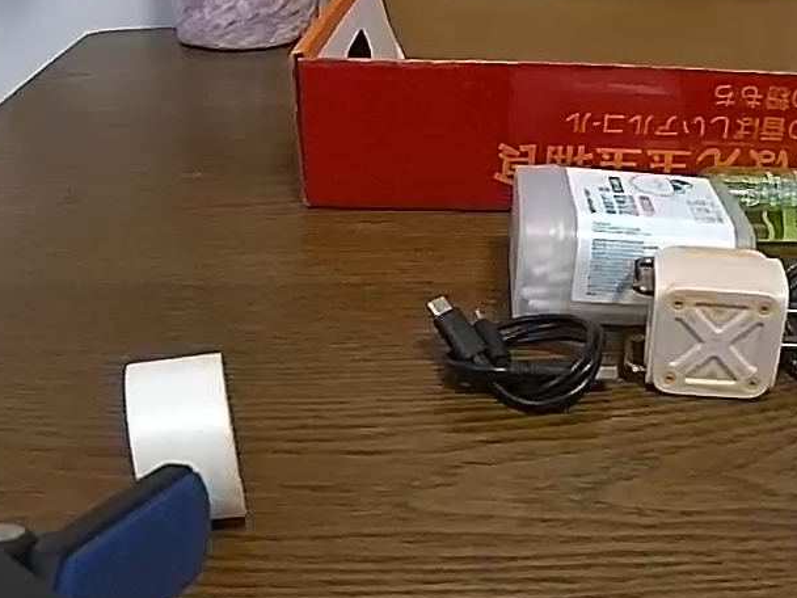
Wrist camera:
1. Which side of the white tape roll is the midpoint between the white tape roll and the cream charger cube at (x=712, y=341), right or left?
right
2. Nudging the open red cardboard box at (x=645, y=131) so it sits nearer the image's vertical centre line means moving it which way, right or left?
left
